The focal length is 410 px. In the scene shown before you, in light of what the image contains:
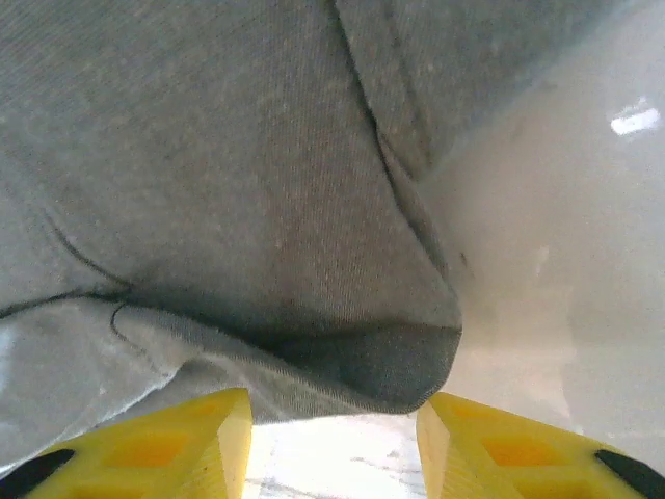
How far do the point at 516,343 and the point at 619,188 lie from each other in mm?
43

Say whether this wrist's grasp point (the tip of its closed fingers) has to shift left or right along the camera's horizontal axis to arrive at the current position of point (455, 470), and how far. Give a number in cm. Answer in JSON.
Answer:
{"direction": "right", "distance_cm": 2.0}

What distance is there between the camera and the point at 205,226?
0.299ft

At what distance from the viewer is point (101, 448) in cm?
6.5

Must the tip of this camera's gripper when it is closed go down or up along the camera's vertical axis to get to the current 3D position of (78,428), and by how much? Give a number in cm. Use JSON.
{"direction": "down", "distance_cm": 2.9}

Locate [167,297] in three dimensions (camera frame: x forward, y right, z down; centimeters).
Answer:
(10.9, -4.4, 1.2)

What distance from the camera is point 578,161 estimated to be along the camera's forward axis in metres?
0.063

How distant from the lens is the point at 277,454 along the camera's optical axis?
0.560 feet

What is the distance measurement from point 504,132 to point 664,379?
7.2 cm

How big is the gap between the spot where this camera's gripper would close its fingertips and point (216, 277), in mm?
42

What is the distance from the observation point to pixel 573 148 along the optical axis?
0.062 meters

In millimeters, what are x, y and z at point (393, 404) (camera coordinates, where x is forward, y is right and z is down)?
(89, 13, 33)

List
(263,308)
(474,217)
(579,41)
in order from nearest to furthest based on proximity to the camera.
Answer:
(579,41) < (474,217) < (263,308)

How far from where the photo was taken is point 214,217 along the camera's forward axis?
8.9cm

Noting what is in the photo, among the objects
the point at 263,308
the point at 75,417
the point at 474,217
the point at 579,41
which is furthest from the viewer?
the point at 75,417

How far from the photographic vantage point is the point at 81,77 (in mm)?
76

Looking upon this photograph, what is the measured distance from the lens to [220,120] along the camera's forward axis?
0.076m

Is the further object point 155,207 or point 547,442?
point 155,207

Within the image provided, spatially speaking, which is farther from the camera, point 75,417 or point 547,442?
point 75,417

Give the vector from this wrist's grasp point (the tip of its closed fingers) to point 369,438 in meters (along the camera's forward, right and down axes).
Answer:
(0.048, 0.012, 0.028)

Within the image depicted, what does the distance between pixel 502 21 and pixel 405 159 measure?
0.079 feet

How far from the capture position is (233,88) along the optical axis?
7.2cm

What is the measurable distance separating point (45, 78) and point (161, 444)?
2.82 inches

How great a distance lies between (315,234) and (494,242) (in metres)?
0.035

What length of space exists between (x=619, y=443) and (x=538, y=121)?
98mm

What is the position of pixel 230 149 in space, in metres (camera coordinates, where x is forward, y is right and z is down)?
(0.079, -0.020, -0.020)

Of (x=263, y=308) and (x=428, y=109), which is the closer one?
(x=428, y=109)
